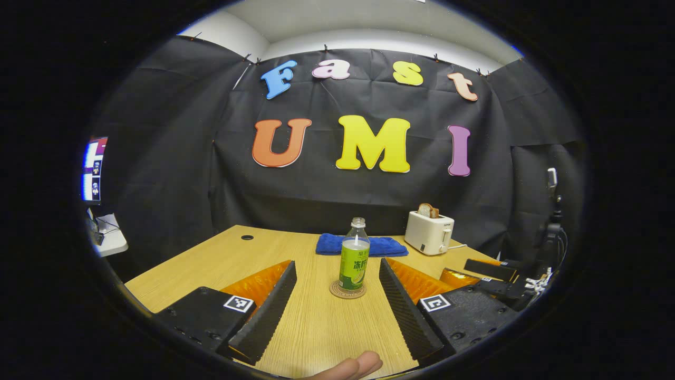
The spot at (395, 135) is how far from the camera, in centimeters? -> About 66.7cm.
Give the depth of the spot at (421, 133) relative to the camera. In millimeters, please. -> About 669mm.
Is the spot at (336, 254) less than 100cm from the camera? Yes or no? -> Yes.
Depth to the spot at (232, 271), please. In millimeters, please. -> About 329mm.
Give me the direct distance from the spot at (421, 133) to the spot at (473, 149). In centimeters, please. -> About 33.0cm.
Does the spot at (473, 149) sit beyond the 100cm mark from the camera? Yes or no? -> No.
